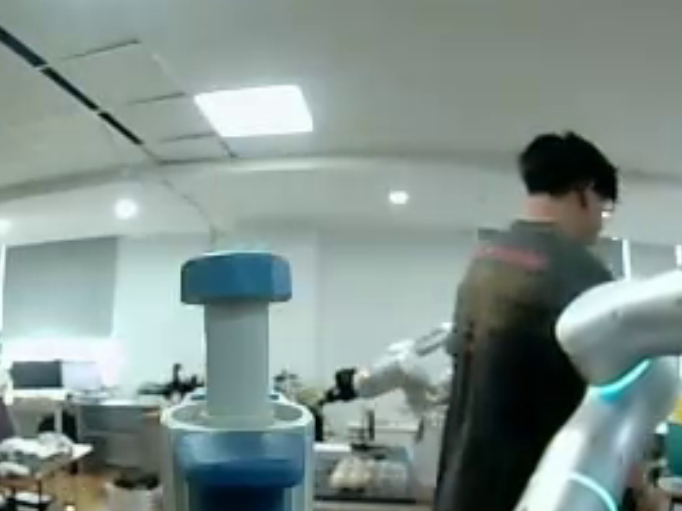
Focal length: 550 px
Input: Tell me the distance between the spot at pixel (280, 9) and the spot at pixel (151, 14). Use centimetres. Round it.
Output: Roughly 55 cm.
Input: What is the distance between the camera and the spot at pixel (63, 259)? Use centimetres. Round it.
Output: Approximately 532 cm.
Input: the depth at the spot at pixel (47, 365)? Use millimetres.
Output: It's about 4996 mm away.
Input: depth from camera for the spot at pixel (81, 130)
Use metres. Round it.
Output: It's 3.17 m away.
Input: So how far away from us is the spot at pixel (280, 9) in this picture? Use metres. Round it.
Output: Close to 2.23 m.
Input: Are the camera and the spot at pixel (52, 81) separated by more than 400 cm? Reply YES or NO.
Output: NO
